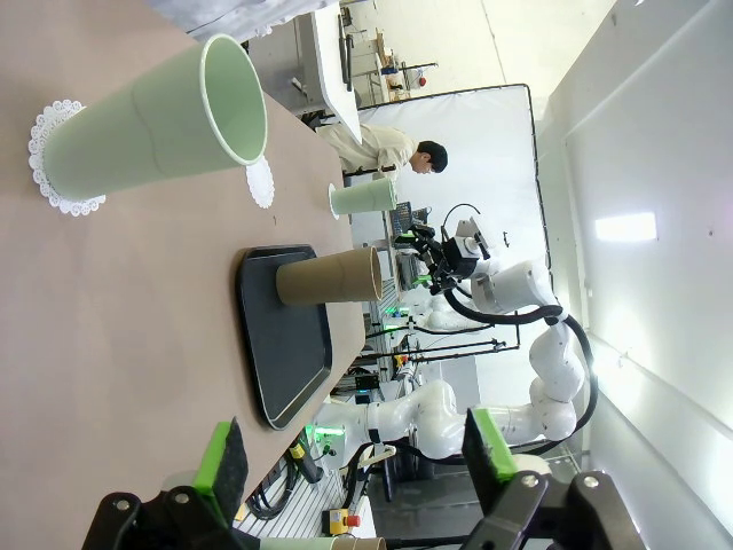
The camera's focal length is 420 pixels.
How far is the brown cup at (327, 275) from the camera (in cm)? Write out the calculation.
Real size ≈ 6.9 cm
Edge pixels: (325, 256), (332, 302)
Size in the image = √((332 − 325)² + (302 − 256)²) = 47 px
Depth = focal length × real size ÷ size in the image = 420 × 6.9 ÷ 47 = 61.7 cm
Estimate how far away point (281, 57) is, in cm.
232.0
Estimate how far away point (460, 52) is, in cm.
367.2
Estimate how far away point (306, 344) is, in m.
0.744
